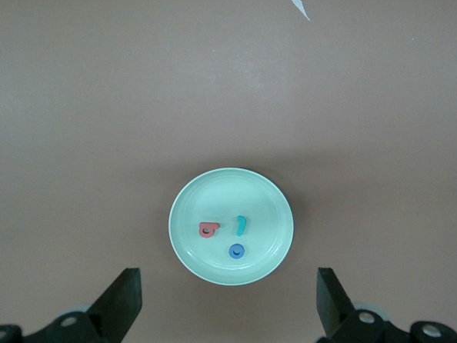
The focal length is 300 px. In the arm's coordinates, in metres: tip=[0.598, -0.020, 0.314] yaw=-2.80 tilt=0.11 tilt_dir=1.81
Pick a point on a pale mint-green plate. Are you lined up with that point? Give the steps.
Pale mint-green plate: at (221, 194)
Spot straight below the gripper: (244, 161)
Offset right in the image ≈ -0.039 m
Offset up in the image ≈ -0.052 m
Image right, in the arm's axes = (cos(yaw), sin(yaw)) = (cos(-2.80), sin(-2.80)) = (-0.942, -0.335)
Image up, in the arm's axes = (-sin(yaw), cos(yaw)) = (0.335, -0.942)
Move = offset right · image right + offset up · image up = -0.039 · (-0.942, -0.335) + (-0.052) · (0.335, -0.942) = (0.019, 0.062) m
Goal = tip + move = (0.598, -0.020) + (0.019, 0.062) = (0.617, 0.042) m
Distance to move = √(0.019² + 0.062²) = 0.065 m
Lined up (within 0.02 m)? 0.065 ≥ 0.02, so no
